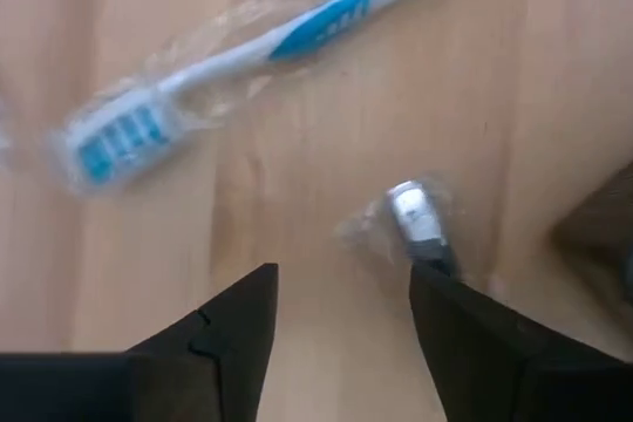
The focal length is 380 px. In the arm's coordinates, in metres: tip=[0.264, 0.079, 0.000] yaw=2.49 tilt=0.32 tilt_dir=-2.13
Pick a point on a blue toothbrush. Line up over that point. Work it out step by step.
Blue toothbrush: at (130, 137)
Where the gripper would land: (349, 268)
Offset right in the picture ≈ -0.065 m
Offset up in the picture ≈ 0.040 m
Picture right, in the arm's axes = (cos(yaw), sin(yaw)) = (cos(2.49), sin(2.49)) = (-0.795, 0.606)
Picture up, in the arm's axes = (-sin(yaw), cos(yaw)) = (-0.606, -0.795)
Move = offset right * picture right + offset up * picture up = -0.065 * (-0.795, 0.606) + 0.040 * (-0.606, -0.795) = (0.027, -0.071) m
Target = tip + move = (0.264, 0.079) + (0.027, -0.071) = (0.291, 0.008) m
Length of the move = sqrt(0.027^2 + (-0.071)^2) = 0.076 m
Lined up before the move (within 0.02 m)? 0.076 >= 0.02, so no
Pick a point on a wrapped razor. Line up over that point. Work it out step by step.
Wrapped razor: at (419, 223)
Where the gripper would land: (349, 268)
Offset right in the picture ≈ 0.022 m
Offset up in the picture ≈ 0.016 m
Picture right, in the arm's axes = (cos(yaw), sin(yaw)) = (cos(2.49), sin(2.49)) = (-0.795, 0.606)
Picture up, in the arm's axes = (-sin(yaw), cos(yaw)) = (-0.606, -0.795)
Move = offset right * picture right + offset up * picture up = 0.022 * (-0.795, 0.606) + 0.016 * (-0.606, -0.795) = (-0.027, 0.001) m
Target = tip + move = (0.264, 0.079) + (-0.027, 0.001) = (0.237, 0.080) m
Length of the move = sqrt((-0.027)^2 + 0.001^2) = 0.027 m
Lined up before the move (within 0.02 m)? 0.027 >= 0.02, so no
